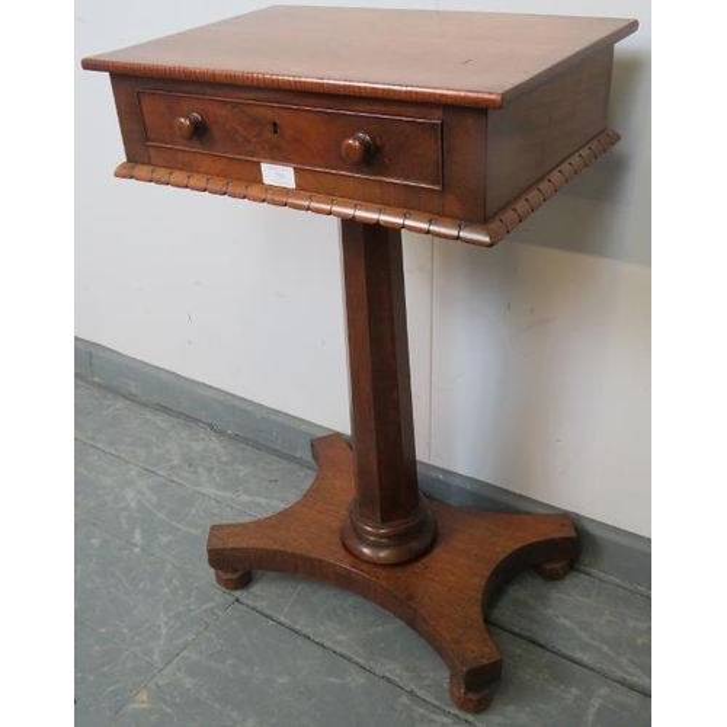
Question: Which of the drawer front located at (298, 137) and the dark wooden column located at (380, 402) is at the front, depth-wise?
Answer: Should be the drawer front.

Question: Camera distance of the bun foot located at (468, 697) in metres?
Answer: It's about 1.56 m away.

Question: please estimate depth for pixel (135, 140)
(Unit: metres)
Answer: I'd say 1.44 m.

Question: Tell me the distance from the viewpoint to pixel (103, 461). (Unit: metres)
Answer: Roughly 2.07 m from the viewpoint.

